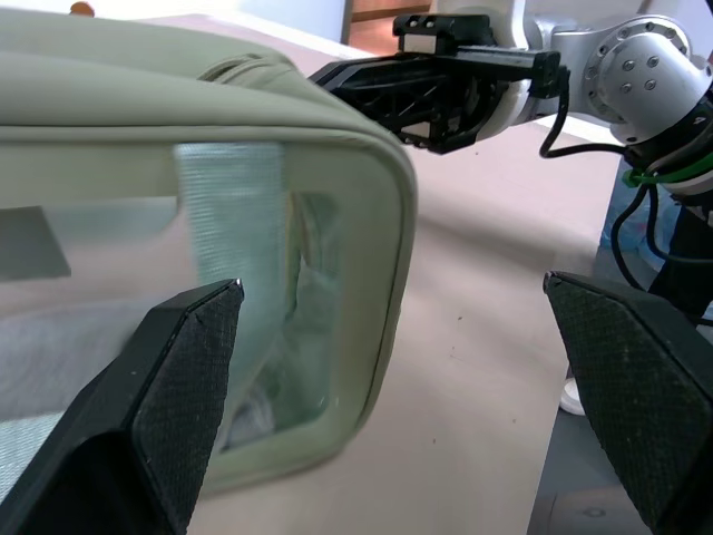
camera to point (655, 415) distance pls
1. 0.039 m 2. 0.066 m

2

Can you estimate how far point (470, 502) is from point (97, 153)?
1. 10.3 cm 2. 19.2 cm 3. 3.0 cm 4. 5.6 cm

2

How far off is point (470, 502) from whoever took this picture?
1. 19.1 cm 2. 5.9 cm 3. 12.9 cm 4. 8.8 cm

1

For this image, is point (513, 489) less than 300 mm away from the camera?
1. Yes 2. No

1

